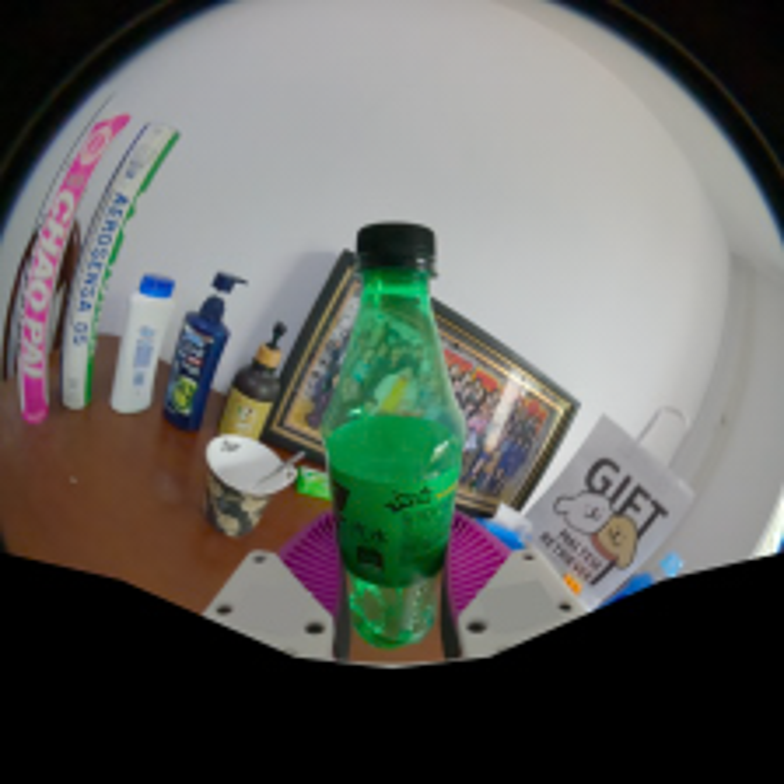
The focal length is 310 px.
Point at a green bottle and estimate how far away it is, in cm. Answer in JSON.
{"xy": [393, 428], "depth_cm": 8.8}
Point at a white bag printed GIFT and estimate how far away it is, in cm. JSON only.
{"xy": [614, 502], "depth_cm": 45.8}
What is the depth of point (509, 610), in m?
0.07
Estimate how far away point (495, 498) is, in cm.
65.9
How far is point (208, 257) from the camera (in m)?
0.47
